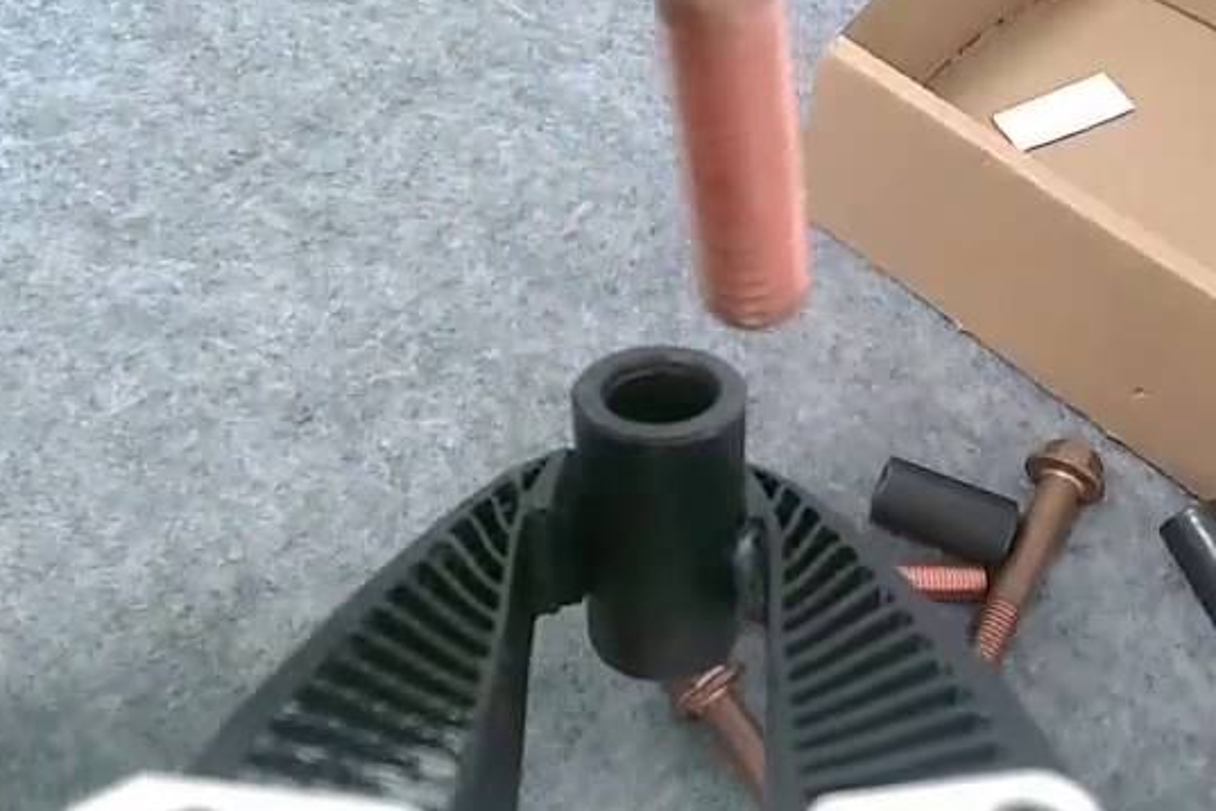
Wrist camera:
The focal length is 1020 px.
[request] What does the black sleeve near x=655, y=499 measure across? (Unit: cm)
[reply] 2.2 centimeters
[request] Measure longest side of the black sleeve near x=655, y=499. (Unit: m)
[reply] 0.043 meters
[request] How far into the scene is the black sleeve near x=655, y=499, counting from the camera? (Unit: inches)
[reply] 4.6 inches
